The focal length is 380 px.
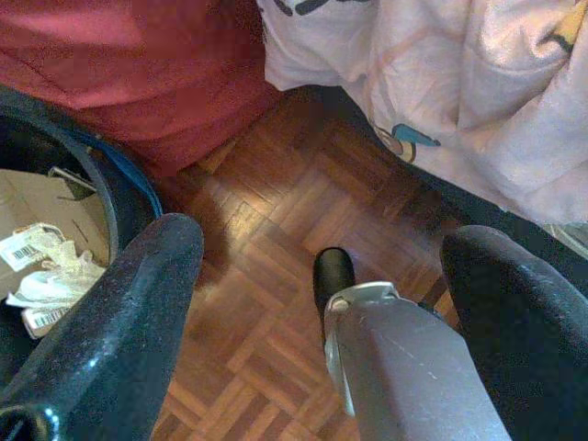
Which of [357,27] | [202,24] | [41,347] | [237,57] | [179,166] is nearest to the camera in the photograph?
[41,347]

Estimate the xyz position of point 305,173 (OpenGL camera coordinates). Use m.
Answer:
(0.017, 0.079, -0.636)

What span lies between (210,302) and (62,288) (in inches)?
9.16

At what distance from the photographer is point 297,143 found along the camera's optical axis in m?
0.636

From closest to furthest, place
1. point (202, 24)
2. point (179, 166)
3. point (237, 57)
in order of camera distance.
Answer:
point (202, 24) < point (237, 57) < point (179, 166)

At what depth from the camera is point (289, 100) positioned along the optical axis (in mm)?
633

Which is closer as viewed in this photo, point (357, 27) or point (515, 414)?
point (515, 414)

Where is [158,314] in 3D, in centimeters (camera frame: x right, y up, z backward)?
(-2.6, -1.8, -6.9)

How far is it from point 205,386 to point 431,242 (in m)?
0.461

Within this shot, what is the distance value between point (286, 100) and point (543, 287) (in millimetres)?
608

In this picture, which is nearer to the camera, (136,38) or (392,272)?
(136,38)

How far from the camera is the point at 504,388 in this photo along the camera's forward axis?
7.5cm

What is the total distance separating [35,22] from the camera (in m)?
0.264

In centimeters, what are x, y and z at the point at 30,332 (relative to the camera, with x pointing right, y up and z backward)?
(-33.7, -14.4, -46.9)

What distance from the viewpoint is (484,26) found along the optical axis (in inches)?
7.85

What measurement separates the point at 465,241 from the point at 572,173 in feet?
0.610

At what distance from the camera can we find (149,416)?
0.069m

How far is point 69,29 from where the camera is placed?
0.285 m

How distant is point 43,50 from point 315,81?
245mm

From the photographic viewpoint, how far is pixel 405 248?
62.8 centimetres

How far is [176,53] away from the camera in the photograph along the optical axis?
0.378m

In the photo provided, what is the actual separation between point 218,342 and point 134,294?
2.022ft

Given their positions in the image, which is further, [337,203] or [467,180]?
[337,203]
